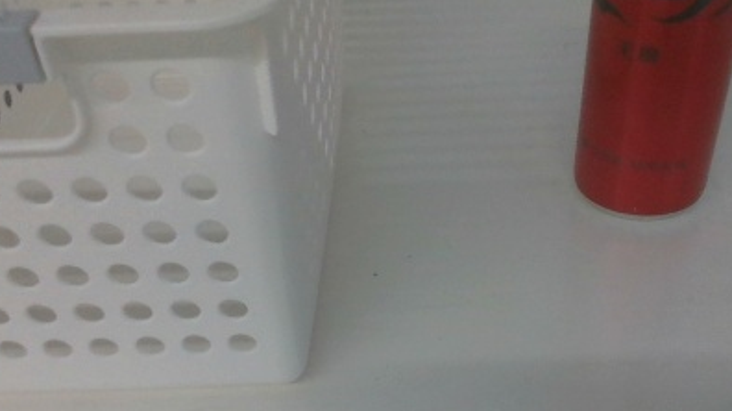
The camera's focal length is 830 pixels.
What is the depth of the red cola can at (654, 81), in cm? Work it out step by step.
Actual span ≈ 5.3 cm
Edges: (584, 74), (727, 89)
Span in the image = √((727 − 584)² + (89 − 74)²) = 144 px
Distance from the camera = focal length × actual span ÷ span in the image = 830 × 5.3 ÷ 144 = 30.5 cm
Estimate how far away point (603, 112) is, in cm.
32.3
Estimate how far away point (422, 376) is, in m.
0.30
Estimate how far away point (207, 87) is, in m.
0.21
